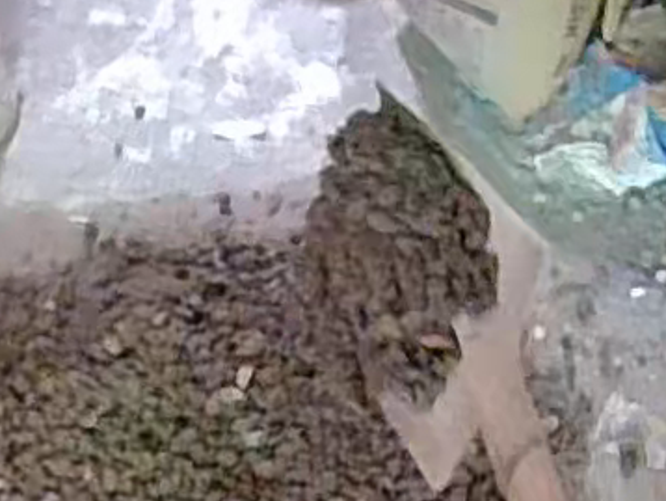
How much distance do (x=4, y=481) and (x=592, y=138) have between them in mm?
859

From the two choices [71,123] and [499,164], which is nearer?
[499,164]

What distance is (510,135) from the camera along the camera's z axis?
166.0cm

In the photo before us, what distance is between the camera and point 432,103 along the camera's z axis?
173.0 centimetres

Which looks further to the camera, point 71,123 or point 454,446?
point 71,123

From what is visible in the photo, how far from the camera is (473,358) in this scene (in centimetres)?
87.2

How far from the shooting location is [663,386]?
1444 mm

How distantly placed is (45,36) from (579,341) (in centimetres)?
100.0

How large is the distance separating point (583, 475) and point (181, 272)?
1.986ft

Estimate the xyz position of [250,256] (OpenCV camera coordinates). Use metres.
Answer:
(-0.110, 0.008, 1.619)

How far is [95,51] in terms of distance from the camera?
191.8 centimetres

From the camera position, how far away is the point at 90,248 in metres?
1.71

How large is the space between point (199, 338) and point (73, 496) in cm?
23.6

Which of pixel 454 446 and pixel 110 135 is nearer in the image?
pixel 454 446

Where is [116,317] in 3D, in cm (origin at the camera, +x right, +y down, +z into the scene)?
(-27.3, 8.6, 155.0)

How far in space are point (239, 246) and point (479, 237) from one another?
2.585 feet

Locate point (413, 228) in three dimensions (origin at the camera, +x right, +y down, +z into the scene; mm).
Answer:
(64, -18, 919)

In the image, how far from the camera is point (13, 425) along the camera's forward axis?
57.72 inches

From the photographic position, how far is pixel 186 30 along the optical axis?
6.257 ft

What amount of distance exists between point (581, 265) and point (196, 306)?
51.2cm

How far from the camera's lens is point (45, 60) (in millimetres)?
1920

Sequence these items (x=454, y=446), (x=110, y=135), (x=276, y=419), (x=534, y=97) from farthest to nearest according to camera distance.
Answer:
(x=110, y=135), (x=534, y=97), (x=276, y=419), (x=454, y=446)

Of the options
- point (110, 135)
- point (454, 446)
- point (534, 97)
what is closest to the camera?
point (454, 446)
